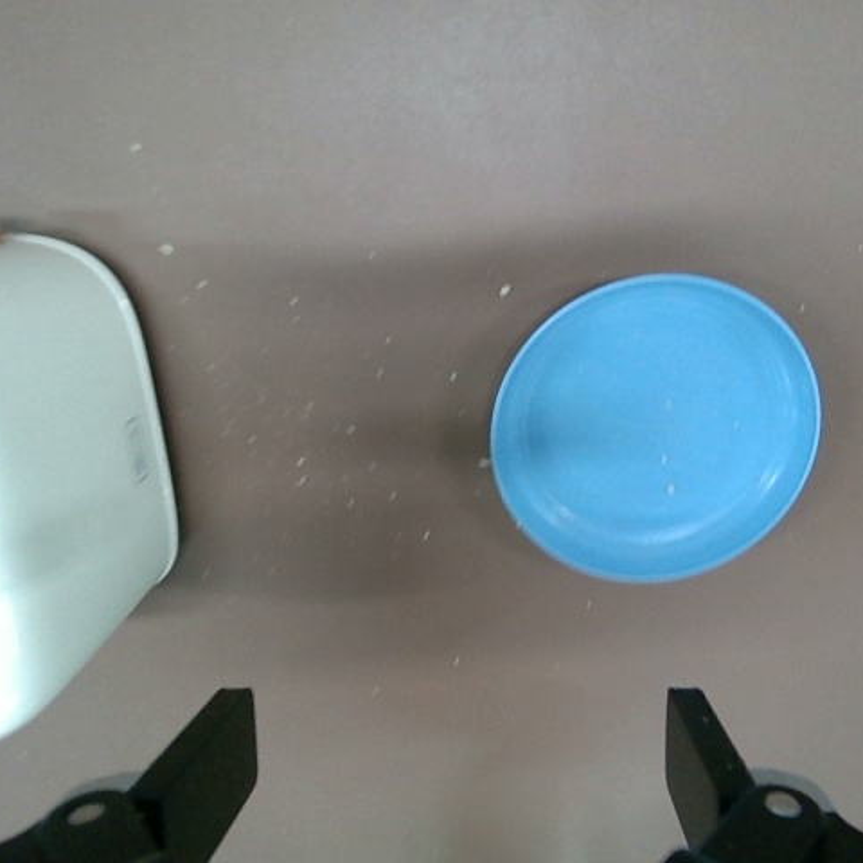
Q: What offset, measured in the gripper's frame, separates the fingertips from the white appliance seen at <27, 484>? No need to be exact.
A: 204 millimetres to the left, 29 millimetres up, 147 millimetres forward.
Q: In this picture, how far from the camera is the blue plate seen at <657, 423>? No need to be exact.
A: 438 millimetres.
Q: to point at the blue plate seen at <657, 423> how must the gripper move in left right and up down
No need to be exact.
A: 104 millimetres to the right, 48 millimetres up.
